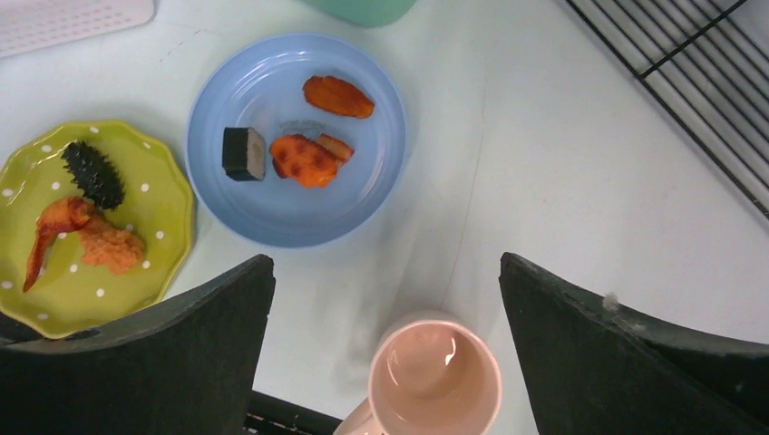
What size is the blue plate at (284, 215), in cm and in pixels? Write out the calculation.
True size ≈ 19.8 cm
Opposite edges: (247, 238), (345, 42)
Size in the image = √((345 − 247)² + (238 − 42)²) = 219 px
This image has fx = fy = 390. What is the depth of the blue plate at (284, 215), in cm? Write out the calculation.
Distance from the camera = focal length × true size / size in the image = 390 × 19.8 / 219 = 35.3 cm
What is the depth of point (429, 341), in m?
0.334
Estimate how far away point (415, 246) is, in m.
0.353
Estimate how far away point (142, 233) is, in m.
0.354
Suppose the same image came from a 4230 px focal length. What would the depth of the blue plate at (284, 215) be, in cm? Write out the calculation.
Distance from the camera = focal length × true size / size in the image = 4230 × 19.8 / 219 = 382.4 cm
